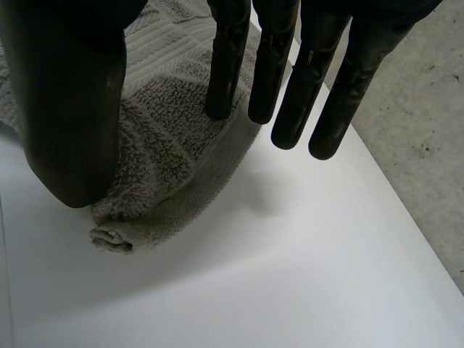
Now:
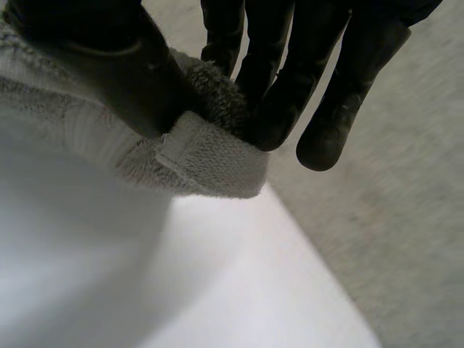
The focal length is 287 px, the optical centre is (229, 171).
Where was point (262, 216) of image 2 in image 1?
[401, 231]
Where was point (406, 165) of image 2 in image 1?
out of view
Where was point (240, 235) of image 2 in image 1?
[388, 249]
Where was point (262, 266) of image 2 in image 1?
[419, 301]
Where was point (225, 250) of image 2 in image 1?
[379, 266]
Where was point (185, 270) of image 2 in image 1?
[344, 283]
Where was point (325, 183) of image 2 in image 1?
out of view
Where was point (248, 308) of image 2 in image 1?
out of view
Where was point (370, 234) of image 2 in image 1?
out of view
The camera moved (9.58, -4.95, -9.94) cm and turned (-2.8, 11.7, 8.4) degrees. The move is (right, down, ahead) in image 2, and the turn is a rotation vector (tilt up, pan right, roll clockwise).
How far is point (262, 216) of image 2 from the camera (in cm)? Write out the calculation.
Match in image 1: (401, 231)
Lens distortion: small
Without the rotation = (401, 231) rotated by (2.8, -11.7, -8.4) degrees = (333, 193)
Disparity in x = 333 − 262 = 71 px
Pixels from centre = 333 − 229 = 104 px
Depth = (focal length × move right − pixels from centre × move ahead) / disparity = (287 × 9.58 − 104 × (-9.94)) / 71 = (2749.46 − (-1033.76)) / 71 = 3783.22 / 71 = 53.3 cm
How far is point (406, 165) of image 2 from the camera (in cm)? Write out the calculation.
Match in image 1: out of view, so can't triangulate
Estimated depth ≈ 50.8 cm
